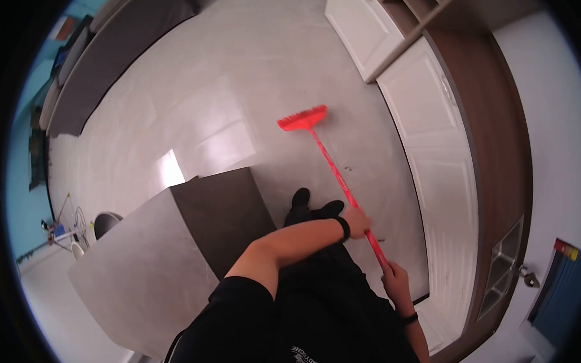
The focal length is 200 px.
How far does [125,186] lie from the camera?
4.599 ft

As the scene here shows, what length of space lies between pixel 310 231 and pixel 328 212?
3.269 ft

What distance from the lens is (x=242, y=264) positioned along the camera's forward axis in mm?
306

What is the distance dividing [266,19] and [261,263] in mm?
1727

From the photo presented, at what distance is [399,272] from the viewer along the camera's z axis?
1.372 feet

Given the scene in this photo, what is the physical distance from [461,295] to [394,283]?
1097 mm

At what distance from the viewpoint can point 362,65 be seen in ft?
3.716

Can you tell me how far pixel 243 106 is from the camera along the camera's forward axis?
1.308 meters

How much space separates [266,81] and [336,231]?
1.204 metres

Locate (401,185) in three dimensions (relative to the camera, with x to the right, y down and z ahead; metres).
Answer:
(0.842, 0.024, 1.315)

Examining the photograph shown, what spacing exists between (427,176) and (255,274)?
3.903 ft

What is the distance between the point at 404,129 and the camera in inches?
42.82

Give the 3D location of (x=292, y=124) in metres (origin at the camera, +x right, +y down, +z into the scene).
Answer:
(0.007, -0.347, 1.150)

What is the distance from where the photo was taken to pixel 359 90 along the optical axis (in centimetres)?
126.1

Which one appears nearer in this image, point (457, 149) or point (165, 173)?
point (457, 149)

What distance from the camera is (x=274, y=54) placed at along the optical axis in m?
1.240

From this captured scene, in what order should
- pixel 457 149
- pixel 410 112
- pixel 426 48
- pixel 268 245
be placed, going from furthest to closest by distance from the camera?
pixel 410 112, pixel 457 149, pixel 426 48, pixel 268 245

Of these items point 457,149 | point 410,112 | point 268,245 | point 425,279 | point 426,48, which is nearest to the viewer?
point 268,245

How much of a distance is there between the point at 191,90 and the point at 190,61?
0.262 m

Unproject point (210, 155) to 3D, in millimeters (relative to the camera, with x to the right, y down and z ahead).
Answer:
(-604, -201, 1384)

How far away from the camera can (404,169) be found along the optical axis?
1.268 meters

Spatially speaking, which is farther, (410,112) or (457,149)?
(410,112)

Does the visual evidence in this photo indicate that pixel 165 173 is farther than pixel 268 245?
Yes
